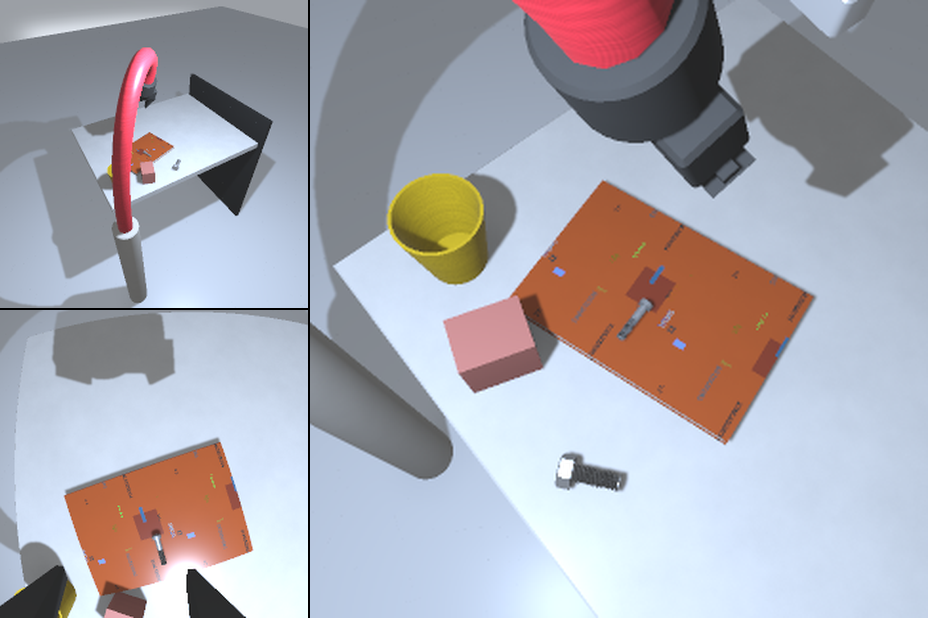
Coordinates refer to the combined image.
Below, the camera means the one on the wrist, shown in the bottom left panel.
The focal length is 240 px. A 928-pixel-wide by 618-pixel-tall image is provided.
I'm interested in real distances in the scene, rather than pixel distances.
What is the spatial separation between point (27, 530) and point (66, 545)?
3.02 inches

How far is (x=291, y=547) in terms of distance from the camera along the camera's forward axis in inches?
12.08

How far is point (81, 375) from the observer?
354 mm

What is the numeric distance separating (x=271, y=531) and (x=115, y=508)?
0.763 ft

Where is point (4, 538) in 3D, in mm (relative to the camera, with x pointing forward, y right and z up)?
(959, -738, -351)

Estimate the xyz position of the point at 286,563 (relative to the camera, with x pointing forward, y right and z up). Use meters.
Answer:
(0.305, 0.209, -0.149)

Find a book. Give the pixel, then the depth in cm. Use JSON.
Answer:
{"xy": [166, 507], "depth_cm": 31.4}

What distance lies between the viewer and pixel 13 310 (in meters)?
1.093

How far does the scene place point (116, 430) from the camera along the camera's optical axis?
341 mm

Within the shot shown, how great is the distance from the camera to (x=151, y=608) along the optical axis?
1.026 feet

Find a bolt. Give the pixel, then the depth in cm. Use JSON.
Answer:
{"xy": [159, 548], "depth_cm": 29.9}

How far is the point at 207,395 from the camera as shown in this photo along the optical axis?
337mm

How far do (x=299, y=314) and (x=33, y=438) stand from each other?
1432 mm

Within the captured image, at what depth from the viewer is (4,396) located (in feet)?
3.372

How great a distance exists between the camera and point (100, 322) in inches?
14.27
